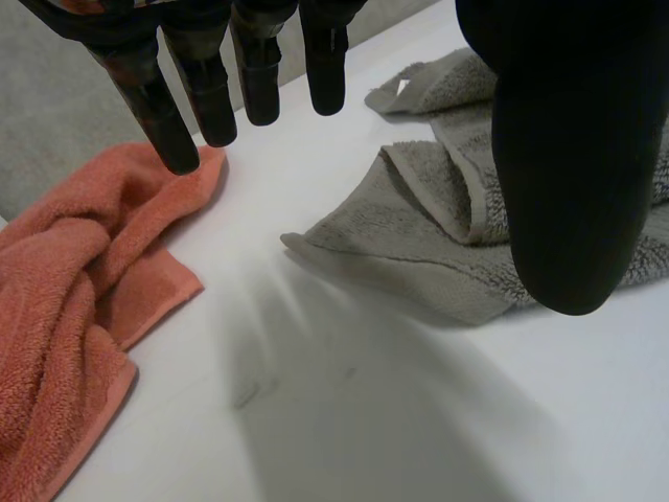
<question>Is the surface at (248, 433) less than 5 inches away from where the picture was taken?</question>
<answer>no</answer>
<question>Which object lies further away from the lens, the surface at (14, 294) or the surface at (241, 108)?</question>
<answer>the surface at (241, 108)</answer>
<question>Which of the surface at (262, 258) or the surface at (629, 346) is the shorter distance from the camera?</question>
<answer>the surface at (629, 346)</answer>
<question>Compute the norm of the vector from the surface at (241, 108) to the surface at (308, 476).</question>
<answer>24.9 inches</answer>
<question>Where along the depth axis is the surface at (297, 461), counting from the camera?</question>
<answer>6.3 inches</answer>
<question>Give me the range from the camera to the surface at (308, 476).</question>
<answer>6.1 inches</answer>
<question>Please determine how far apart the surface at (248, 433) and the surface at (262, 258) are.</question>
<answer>5.0 inches</answer>
